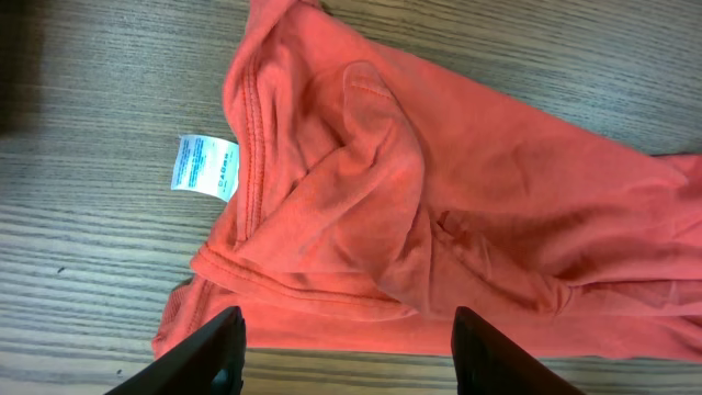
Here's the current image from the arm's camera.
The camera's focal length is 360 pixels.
Euclidean distance, fingertips → the red fabric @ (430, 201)? -> ~0.13 m.
Give the horizontal offset in the image from the fingertips to the white tag. -> Left by 0.08 m.
Robot self-check: advance 0.07 m in gripper direction; still short of the white tag? -> Yes.
